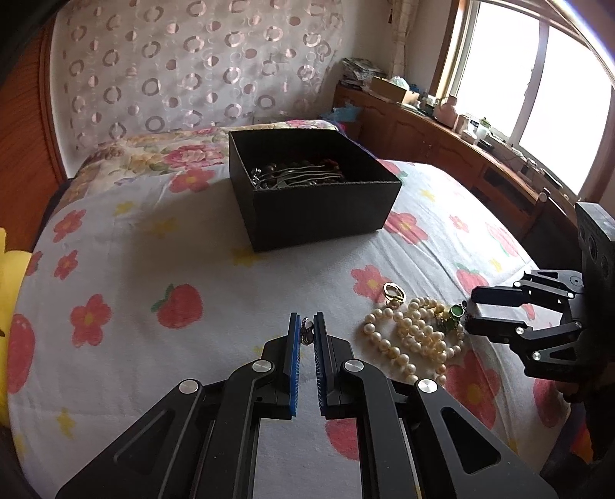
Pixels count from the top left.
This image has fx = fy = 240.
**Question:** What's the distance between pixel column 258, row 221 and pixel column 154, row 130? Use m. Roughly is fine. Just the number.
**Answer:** 1.97

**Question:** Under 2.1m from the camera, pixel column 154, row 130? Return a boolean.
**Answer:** true

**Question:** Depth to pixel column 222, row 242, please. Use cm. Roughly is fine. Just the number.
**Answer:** 18

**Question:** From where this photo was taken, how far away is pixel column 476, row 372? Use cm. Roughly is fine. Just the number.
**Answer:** 14

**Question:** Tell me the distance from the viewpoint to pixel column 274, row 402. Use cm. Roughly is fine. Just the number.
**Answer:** 7

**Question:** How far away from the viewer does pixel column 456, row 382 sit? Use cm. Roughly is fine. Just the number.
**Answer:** 13

